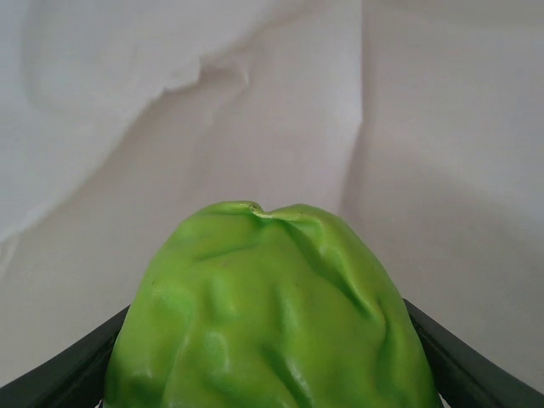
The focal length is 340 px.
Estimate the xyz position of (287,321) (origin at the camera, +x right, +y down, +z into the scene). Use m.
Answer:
(0.004, 0.024, 0.067)

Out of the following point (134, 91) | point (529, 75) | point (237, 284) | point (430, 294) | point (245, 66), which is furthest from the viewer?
point (134, 91)

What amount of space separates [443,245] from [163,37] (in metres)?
0.326

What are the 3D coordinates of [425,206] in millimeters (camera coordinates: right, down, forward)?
(79, 2, 170)

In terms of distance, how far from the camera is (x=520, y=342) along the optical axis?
13.2cm

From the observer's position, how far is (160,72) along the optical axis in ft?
1.040

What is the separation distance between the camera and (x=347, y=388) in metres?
0.062

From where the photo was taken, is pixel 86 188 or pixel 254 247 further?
pixel 86 188

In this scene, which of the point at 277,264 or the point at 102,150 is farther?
the point at 102,150

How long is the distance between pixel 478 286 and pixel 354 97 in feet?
0.439

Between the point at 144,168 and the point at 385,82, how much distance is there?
0.613ft

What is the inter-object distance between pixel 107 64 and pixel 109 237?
0.218 metres

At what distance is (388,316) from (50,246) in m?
0.272

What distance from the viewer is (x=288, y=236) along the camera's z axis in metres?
0.081

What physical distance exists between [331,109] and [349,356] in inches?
7.17

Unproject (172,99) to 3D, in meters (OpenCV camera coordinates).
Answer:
(-0.084, -0.089, 0.290)

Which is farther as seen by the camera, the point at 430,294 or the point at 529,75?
the point at 529,75

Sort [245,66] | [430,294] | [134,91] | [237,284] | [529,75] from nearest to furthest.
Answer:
[237,284] < [430,294] < [529,75] < [245,66] < [134,91]

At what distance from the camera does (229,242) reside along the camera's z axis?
8.1 centimetres

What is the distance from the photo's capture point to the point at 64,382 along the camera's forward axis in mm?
61

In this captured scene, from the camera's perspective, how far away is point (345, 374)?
0.063 m

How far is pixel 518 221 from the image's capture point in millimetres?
152

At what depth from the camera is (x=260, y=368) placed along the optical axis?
0.204 feet
